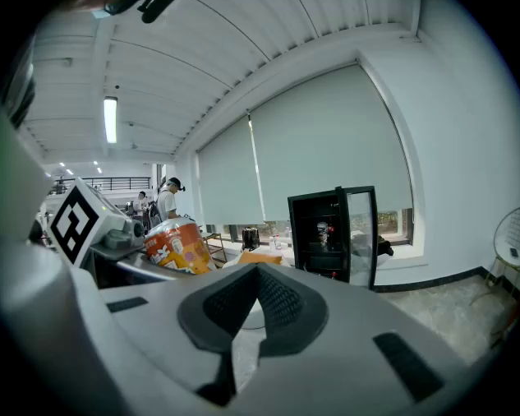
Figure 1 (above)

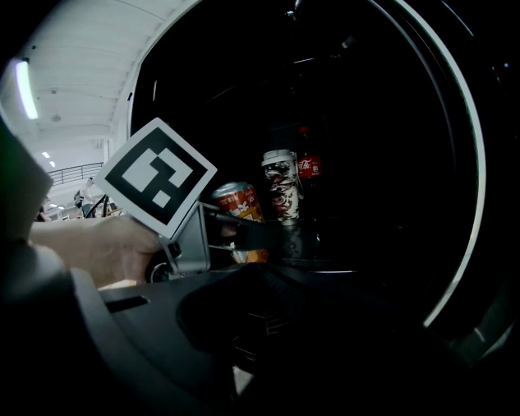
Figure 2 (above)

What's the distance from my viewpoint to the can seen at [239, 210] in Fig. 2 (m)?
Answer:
The depth is 0.14 metres.
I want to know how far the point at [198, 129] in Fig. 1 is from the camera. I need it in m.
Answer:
2.15 metres from the camera.
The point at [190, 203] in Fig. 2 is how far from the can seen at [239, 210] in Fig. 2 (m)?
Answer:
Looks like 0.07 metres.
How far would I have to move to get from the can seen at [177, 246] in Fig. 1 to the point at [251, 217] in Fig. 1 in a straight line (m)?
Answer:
Roughly 1.77 metres.
